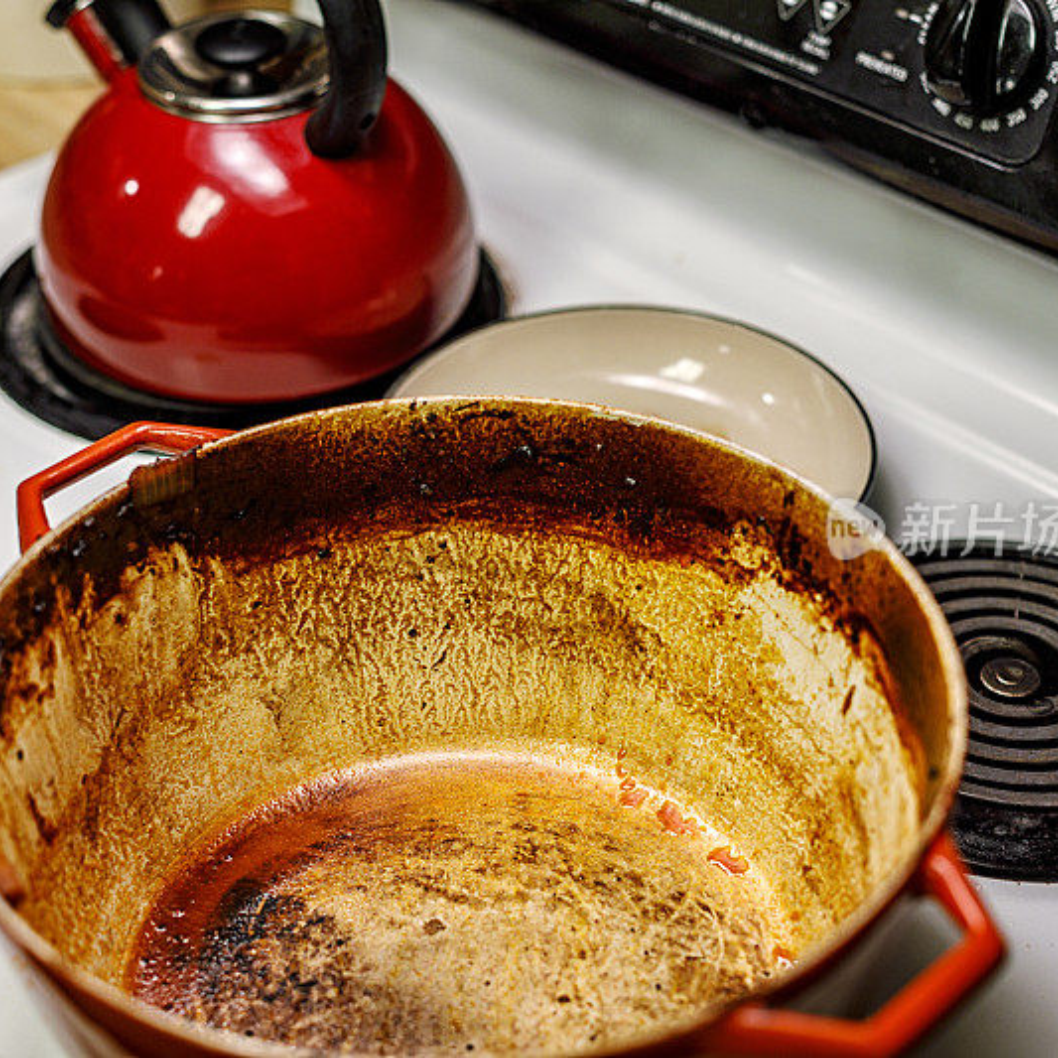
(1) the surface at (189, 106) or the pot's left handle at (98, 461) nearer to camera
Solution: The pot's left handle at (98, 461) is closer.
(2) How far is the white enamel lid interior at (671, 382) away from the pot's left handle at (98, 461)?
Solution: That's roughly 32.7 cm.
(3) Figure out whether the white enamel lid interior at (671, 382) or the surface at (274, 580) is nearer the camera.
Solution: It looks like the surface at (274, 580) is nearer.
